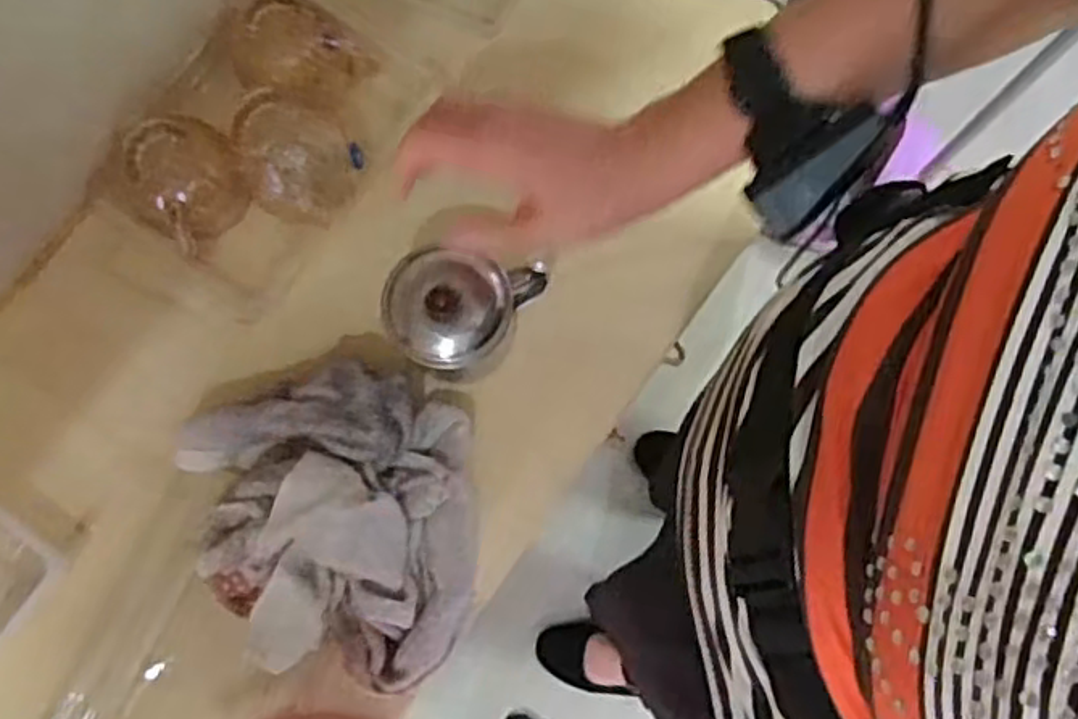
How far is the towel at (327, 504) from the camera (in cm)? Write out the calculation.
Opposite edges: (372, 355), (372, 694)
True size: about 21.6 cm
Size in pixels = 694 - 355 = 339 px
Focal length: about 910 px
Distance = focal length * true size / size in pixels = 910 * 21.6 / 339 = 58.0 cm
